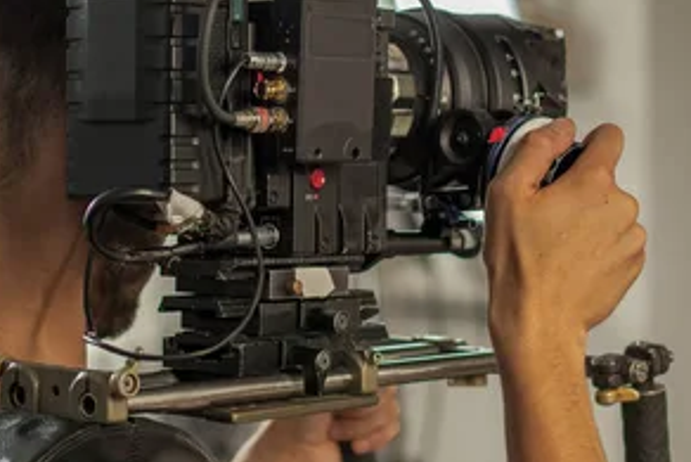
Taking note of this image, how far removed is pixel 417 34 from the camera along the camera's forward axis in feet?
3.58

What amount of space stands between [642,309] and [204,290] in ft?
7.68

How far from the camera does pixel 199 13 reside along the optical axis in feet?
3.05

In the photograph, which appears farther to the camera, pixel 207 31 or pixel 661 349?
pixel 661 349

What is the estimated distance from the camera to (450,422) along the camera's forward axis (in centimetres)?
330

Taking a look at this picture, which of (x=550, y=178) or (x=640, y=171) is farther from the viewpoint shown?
(x=640, y=171)

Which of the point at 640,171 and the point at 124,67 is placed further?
the point at 640,171

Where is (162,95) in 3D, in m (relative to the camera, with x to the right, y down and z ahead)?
(-0.10, -0.08, 0.92)

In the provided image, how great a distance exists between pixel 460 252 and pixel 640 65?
7.07ft

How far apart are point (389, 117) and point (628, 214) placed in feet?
0.54

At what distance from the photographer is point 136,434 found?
3.06 ft

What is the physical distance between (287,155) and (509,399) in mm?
199

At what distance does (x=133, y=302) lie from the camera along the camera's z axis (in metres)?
1.13

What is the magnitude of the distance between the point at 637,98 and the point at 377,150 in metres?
2.25

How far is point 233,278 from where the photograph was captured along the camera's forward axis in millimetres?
1012

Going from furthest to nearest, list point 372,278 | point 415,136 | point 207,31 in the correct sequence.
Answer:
1. point 372,278
2. point 415,136
3. point 207,31

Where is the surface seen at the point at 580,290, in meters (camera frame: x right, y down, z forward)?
(0.14, 0.04, 0.99)

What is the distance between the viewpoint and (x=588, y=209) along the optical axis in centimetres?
99

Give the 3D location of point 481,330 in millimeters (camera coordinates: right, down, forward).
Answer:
(260, 190, 3124)

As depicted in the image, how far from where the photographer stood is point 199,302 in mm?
1032

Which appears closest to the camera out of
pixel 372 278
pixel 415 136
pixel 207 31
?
pixel 207 31

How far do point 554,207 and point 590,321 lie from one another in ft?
0.25

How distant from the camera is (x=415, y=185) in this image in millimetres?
1139
